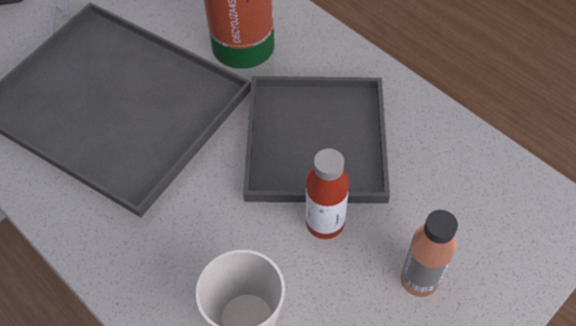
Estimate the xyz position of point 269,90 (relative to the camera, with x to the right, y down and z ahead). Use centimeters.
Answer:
(-2.4, -9.6, 85.0)

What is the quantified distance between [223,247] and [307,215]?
0.105m

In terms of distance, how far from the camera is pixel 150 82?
861 millimetres

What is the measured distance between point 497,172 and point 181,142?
1.298 feet

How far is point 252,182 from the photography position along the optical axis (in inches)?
30.37

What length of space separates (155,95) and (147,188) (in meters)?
0.144

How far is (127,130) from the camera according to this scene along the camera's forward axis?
818 mm

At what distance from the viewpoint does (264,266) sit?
63.7 centimetres

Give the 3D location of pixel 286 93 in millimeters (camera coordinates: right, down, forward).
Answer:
(-2, -92, 847)

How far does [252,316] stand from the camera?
2.222ft

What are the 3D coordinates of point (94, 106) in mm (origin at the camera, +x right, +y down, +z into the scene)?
(-252, -74, 840)

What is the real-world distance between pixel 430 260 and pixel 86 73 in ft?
1.741

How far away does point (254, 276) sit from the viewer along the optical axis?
66.1 cm

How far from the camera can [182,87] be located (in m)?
0.855

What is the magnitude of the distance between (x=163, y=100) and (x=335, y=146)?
235mm

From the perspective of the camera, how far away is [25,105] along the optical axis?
33.18 inches

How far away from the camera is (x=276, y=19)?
927mm
